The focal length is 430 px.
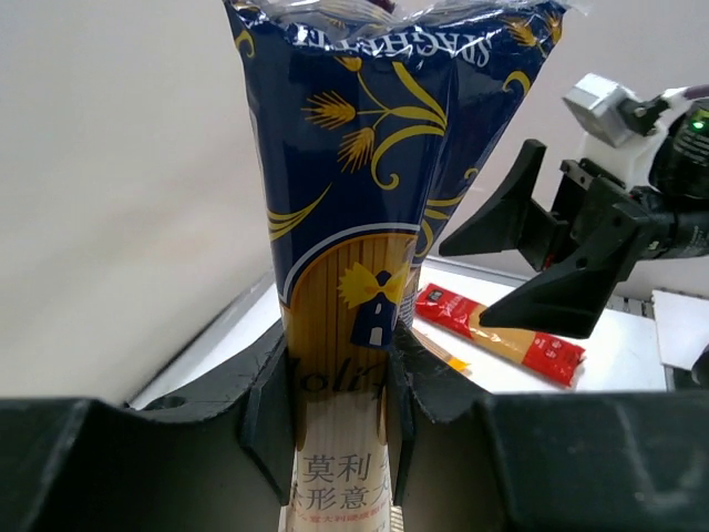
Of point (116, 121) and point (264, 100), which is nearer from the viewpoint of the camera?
point (264, 100)

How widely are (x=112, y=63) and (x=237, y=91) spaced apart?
0.222 m

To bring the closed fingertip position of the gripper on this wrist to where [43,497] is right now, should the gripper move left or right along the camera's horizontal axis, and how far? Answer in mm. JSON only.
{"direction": "left", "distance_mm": 16}

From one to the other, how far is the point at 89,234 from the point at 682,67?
0.815m

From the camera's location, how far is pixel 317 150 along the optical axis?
81 mm

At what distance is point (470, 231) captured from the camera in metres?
0.377

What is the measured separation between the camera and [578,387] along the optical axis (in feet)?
2.142

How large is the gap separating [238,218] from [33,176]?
354 millimetres

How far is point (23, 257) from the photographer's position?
49.4cm

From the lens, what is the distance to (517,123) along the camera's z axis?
28.80 inches

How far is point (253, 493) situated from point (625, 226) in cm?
27.6

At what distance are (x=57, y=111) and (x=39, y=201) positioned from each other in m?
0.103

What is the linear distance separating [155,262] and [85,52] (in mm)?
293

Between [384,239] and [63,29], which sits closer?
[384,239]

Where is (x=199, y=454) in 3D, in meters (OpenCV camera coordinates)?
(-0.019, 0.023, 0.053)

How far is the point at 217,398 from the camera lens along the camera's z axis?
76 millimetres

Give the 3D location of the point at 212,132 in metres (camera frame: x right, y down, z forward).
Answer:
(-0.232, -0.223, 0.687)

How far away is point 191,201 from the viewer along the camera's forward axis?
0.690 m

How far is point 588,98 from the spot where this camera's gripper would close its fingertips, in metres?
0.251

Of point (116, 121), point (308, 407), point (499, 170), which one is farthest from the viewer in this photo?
point (499, 170)

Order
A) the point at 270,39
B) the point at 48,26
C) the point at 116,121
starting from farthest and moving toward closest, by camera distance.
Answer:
the point at 116,121 > the point at 48,26 > the point at 270,39

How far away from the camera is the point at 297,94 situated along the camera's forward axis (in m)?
0.076

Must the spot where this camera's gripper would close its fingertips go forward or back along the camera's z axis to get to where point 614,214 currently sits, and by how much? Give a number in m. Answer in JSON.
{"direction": "forward", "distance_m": 0.127}

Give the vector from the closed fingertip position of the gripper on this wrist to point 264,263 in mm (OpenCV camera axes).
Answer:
(-191, -35, 764)

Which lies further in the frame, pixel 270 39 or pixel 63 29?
pixel 63 29

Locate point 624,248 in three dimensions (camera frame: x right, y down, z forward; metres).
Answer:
(0.168, -0.015, 0.271)

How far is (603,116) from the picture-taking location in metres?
0.282
